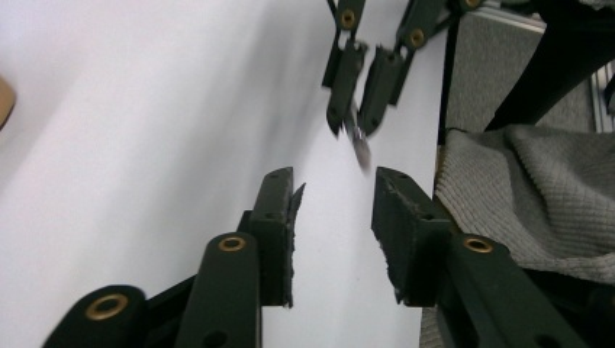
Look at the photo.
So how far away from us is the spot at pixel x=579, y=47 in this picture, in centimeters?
32.3 centimeters
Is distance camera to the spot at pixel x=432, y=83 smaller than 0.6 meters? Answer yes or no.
yes
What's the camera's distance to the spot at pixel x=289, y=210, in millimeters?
85 millimeters
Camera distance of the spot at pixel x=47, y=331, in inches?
7.3 inches
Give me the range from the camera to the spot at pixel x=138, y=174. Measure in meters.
0.220 meters
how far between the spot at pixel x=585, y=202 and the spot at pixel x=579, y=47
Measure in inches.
6.6 inches
